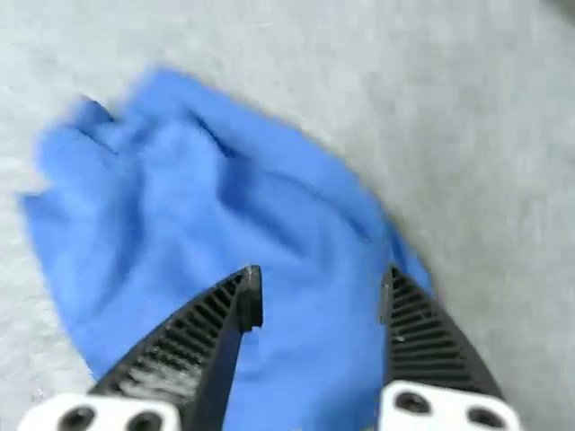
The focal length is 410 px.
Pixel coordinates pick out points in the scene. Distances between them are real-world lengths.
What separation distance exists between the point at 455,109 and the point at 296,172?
0.107m

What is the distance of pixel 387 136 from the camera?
0.262 m

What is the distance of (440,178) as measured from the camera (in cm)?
25.1

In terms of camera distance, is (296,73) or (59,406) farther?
(296,73)

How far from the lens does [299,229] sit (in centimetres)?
24.7

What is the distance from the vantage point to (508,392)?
0.722ft

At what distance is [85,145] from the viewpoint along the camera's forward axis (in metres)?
0.277

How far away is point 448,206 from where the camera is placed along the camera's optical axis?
24.7 cm

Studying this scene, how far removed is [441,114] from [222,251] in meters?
0.162

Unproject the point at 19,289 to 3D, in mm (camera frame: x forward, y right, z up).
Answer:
(293, -184, -56)

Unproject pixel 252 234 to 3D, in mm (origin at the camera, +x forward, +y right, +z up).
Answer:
(248, -15, -14)

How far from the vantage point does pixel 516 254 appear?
9.23 inches

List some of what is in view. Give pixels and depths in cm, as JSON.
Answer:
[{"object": "blue shirt", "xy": [225, 198], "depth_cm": 25.5}]

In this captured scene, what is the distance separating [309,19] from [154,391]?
0.270 m

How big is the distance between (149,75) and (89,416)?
271mm

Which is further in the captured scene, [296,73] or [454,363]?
[296,73]

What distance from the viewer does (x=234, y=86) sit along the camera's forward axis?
0.947 ft
